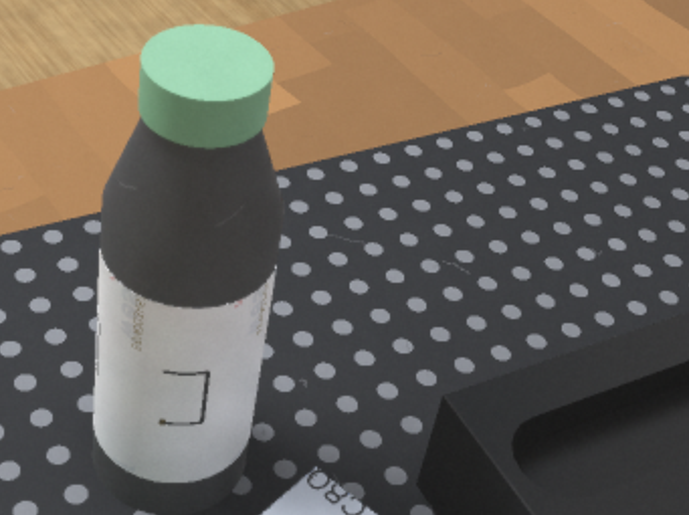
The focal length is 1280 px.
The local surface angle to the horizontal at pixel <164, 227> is 71 degrees.
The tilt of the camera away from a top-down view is 48 degrees.
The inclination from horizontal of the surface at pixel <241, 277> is 90 degrees.
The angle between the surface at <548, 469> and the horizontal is 0 degrees.
